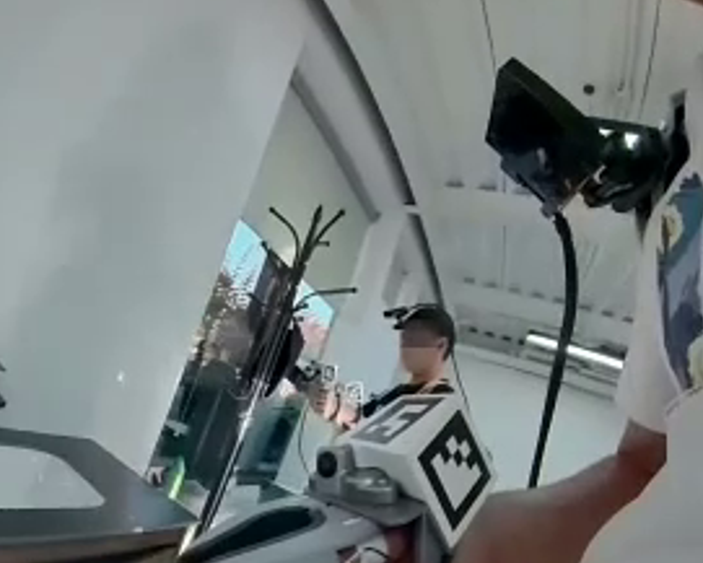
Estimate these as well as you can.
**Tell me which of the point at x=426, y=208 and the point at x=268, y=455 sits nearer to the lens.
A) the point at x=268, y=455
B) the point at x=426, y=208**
A)

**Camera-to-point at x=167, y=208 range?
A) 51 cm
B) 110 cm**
B)

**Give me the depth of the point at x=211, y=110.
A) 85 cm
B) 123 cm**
B)

